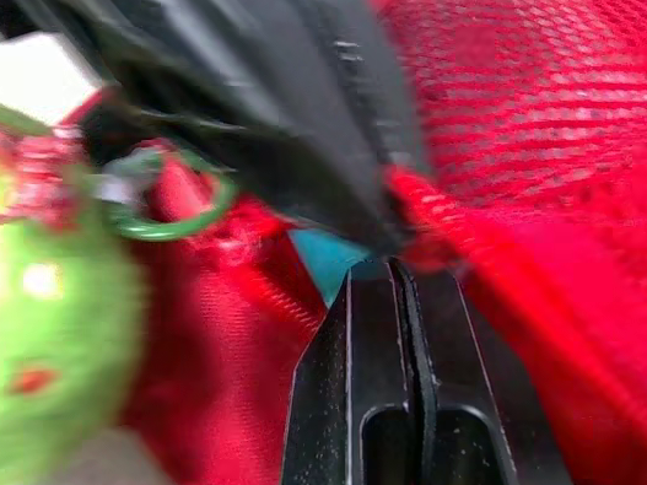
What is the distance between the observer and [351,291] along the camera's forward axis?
0.07 metres

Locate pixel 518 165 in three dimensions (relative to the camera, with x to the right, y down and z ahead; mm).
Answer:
(43, -17, 104)

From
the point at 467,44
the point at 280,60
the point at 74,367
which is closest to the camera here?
the point at 280,60

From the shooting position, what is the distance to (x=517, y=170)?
103 mm

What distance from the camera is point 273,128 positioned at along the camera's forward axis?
57 mm

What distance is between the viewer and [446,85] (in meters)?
0.12

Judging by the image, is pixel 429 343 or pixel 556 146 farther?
pixel 556 146

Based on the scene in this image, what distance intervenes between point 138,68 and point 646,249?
0.09 meters

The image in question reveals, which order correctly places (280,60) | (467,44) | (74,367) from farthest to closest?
(467,44)
(74,367)
(280,60)

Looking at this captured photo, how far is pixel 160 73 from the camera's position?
63mm

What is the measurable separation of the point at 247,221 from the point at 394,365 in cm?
4.1

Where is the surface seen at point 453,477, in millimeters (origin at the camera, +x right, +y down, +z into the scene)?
(16, 29, 58)

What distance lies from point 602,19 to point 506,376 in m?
0.10

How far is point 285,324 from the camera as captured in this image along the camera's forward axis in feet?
0.33

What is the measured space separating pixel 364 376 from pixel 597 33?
0.11m

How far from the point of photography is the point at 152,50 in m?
0.06

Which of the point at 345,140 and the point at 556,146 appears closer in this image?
the point at 345,140

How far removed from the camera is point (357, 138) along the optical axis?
0.06m

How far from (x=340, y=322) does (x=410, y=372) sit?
0.01m

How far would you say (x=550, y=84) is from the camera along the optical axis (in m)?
0.11

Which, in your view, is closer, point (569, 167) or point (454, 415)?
point (454, 415)

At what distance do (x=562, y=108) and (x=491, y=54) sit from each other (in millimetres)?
23

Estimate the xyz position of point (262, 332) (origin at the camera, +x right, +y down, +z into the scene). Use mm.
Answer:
(-13, 19, 102)
